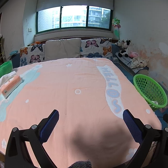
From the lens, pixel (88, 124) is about 20.7 centimeters away.
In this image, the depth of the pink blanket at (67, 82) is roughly 36.6 centimeters.
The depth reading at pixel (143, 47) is 92.1 centimeters.
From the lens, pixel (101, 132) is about 18.4 centimeters away.
